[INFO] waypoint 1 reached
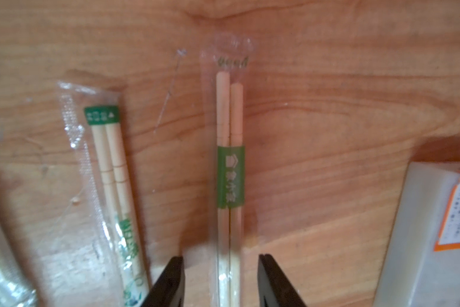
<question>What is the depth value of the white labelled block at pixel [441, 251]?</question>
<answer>Looks like 0.108 m.</answer>
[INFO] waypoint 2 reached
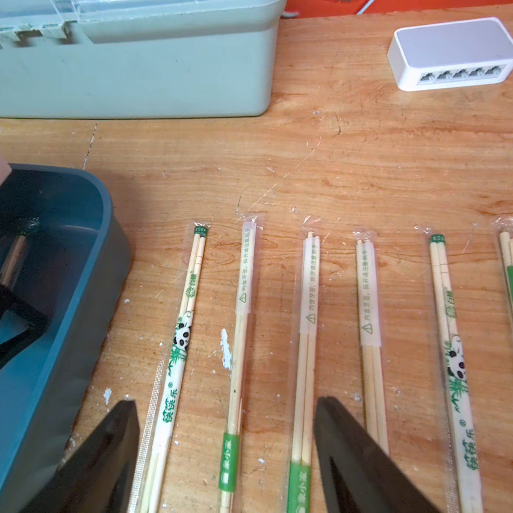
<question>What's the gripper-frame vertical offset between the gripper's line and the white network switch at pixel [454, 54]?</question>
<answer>Moving 0.123 m up aligns it.</answer>
